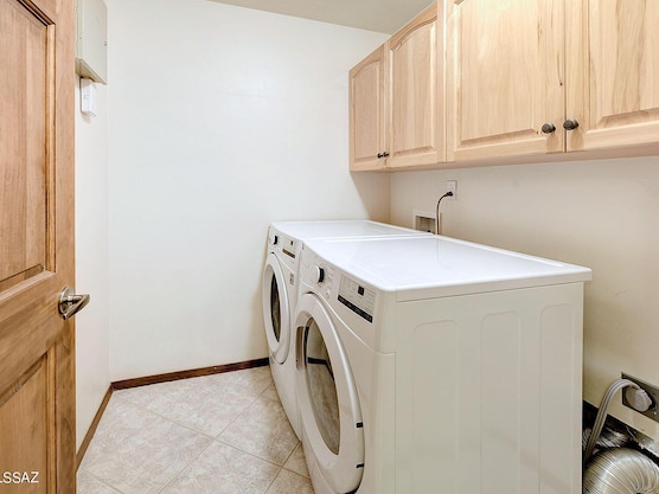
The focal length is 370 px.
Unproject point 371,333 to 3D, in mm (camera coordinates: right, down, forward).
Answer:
(101, 210, 904)

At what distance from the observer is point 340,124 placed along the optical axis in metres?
2.59

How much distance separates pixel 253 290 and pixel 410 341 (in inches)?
67.1

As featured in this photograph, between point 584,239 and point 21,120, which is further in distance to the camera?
point 584,239

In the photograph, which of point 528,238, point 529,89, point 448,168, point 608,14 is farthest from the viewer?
point 448,168

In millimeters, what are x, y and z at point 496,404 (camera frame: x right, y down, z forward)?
(443, 421, 1008)

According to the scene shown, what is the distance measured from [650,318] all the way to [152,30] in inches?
104

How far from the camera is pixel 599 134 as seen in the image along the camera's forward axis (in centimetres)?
102

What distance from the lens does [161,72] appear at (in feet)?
7.03

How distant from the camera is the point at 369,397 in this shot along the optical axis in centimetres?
91

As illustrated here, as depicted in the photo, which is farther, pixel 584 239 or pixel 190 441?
pixel 190 441

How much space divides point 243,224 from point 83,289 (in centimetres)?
98

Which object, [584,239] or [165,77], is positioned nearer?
[584,239]

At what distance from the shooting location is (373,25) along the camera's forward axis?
2533 millimetres

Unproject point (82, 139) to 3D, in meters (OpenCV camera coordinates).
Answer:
(-1.12, -0.49, 1.65)

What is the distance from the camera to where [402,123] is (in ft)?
6.35

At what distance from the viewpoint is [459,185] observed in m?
2.03

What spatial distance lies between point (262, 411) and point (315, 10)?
2.39 m

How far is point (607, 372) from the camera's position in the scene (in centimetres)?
131

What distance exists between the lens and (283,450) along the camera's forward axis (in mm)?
1672

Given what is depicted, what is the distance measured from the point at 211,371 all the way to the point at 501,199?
1972 mm

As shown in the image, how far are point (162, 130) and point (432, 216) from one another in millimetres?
1689

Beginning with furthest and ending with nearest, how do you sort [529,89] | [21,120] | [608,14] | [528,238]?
[528,238] > [529,89] > [608,14] > [21,120]
